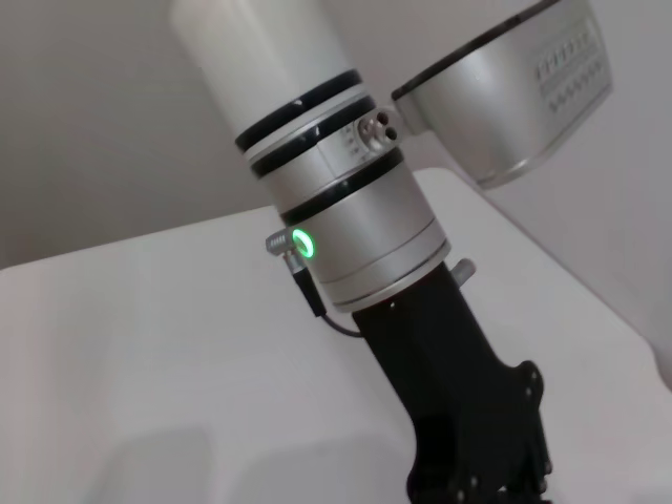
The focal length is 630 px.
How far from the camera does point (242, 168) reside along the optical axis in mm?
1120

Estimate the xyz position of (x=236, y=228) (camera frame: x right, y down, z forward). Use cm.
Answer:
(-12.6, -3.0, 75.3)

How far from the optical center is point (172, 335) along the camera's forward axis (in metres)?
0.602

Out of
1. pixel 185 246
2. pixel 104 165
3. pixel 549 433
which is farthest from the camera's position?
pixel 104 165

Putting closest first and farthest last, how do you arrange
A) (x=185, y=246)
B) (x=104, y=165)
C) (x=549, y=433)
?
(x=549, y=433), (x=185, y=246), (x=104, y=165)

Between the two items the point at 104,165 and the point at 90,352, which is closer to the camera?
the point at 90,352

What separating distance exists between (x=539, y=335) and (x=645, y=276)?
102mm

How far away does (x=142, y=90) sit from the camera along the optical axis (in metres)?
1.003

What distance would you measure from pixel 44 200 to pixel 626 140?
3.049 feet

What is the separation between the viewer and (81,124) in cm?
101.6

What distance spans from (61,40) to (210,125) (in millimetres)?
247

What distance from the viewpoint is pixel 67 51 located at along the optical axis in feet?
3.093

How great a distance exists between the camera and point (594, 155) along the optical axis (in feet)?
1.848

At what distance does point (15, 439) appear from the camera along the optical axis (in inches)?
20.02

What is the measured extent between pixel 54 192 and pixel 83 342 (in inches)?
22.60

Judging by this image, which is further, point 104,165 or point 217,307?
point 104,165

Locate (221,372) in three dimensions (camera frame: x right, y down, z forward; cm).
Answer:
(-10.7, 10.4, 55.9)

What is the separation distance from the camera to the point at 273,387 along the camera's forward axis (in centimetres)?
54.0

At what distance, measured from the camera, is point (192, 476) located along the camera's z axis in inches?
18.59

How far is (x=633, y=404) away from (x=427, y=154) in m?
0.452

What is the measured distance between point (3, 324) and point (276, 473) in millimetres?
334

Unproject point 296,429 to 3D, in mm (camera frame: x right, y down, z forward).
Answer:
(-37, 139, 502)

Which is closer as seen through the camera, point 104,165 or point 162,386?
point 162,386
